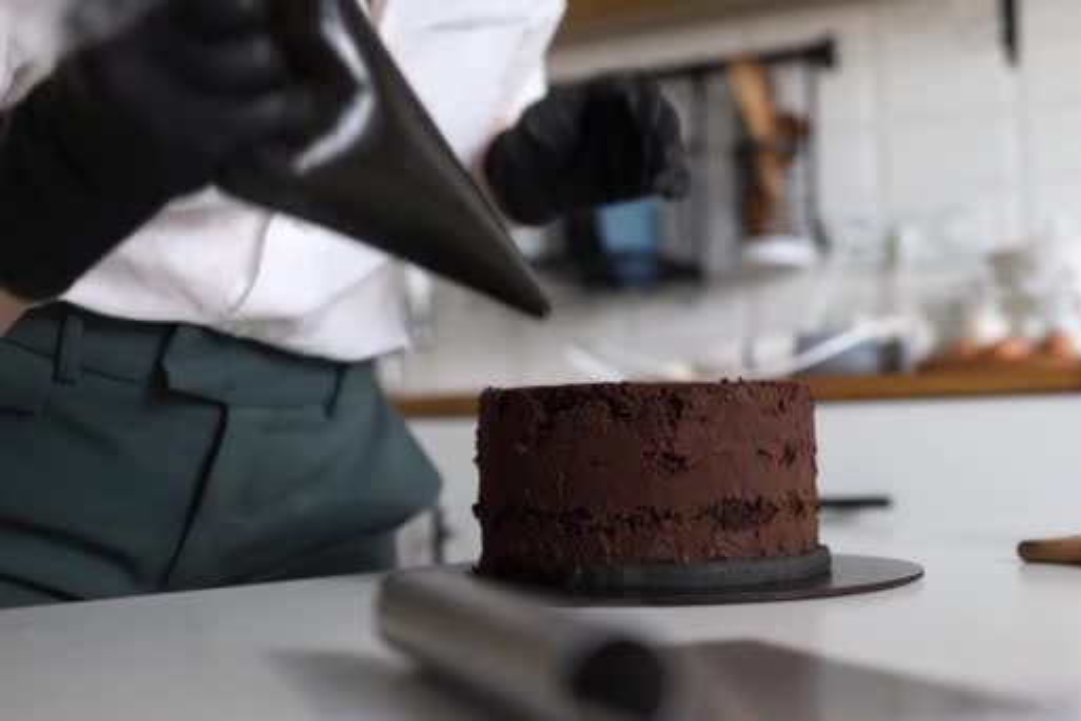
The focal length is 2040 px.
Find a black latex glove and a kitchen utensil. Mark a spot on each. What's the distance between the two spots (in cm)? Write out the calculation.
Black latex glove: pixel (588, 150), depth ≈ 126.4 cm
Kitchen utensil: pixel (761, 142), depth ≈ 247.8 cm
Gap in the image plane ≈ 22.4 cm
Depth gap = 247.8 − 126.4 = 121.4 cm
Straight-line distance = √(gap in the image plane² + depth gap²) = √(22.4² + 121.4²) = 123.4 cm
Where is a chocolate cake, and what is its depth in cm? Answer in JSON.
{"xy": [645, 479], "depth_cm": 98.2}
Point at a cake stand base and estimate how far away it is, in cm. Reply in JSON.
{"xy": [728, 595], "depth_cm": 94.9}
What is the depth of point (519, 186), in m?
1.290
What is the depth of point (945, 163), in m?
2.473
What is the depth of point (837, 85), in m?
2.548
